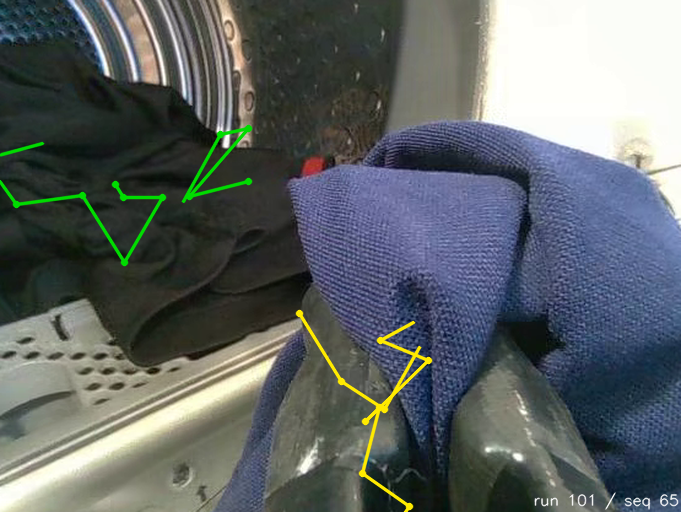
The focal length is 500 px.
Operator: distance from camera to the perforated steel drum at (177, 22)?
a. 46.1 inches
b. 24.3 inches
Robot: b. 24.3 inches
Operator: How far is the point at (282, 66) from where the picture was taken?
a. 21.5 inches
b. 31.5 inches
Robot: a. 21.5 inches
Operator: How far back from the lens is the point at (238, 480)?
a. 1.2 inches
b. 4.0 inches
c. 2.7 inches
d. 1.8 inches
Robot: b. 4.0 inches
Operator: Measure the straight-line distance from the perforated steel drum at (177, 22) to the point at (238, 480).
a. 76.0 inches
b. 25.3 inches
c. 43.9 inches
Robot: b. 25.3 inches
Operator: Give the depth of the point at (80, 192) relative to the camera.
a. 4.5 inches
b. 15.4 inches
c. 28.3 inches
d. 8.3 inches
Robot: d. 8.3 inches
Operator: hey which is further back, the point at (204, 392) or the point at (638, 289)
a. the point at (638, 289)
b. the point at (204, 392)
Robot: b. the point at (204, 392)
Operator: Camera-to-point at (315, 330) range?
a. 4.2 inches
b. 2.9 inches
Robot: b. 2.9 inches
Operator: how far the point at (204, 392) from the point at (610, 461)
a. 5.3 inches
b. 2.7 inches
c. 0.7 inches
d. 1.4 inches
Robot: a. 5.3 inches
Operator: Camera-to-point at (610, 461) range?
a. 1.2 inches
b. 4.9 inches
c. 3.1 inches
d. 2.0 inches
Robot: c. 3.1 inches
